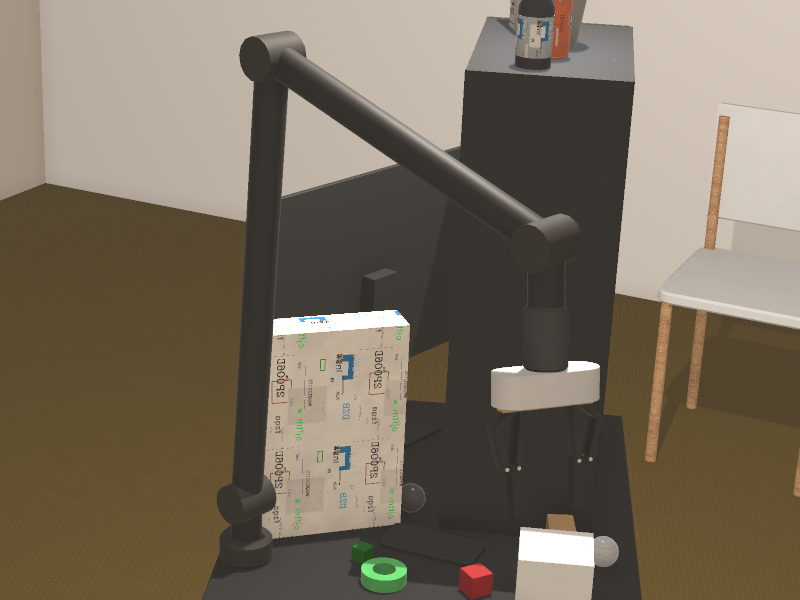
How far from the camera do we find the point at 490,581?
2203mm

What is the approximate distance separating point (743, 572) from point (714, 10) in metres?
1.95

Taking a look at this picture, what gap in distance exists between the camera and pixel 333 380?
226.9 cm

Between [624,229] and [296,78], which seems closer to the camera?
[296,78]

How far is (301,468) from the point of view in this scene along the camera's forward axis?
230.2 centimetres

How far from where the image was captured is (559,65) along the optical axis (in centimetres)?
219.8

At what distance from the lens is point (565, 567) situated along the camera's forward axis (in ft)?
6.99

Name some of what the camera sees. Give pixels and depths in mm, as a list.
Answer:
- block (475,581): 2189 mm
- box (336,422): 2294 mm

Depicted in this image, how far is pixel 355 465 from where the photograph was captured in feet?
7.64

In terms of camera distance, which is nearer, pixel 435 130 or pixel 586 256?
pixel 586 256

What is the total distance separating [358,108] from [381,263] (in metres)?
0.68

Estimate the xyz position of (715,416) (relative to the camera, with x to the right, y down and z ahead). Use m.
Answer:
(0.857, 0.316, 4.457)

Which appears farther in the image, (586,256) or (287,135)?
(287,135)

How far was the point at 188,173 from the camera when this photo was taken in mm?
5919

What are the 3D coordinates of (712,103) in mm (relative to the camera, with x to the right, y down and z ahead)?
(954, -600, 5013)

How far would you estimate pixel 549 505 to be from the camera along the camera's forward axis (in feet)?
7.69

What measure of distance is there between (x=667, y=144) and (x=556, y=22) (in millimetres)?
2975

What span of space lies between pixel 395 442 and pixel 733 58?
2948 mm
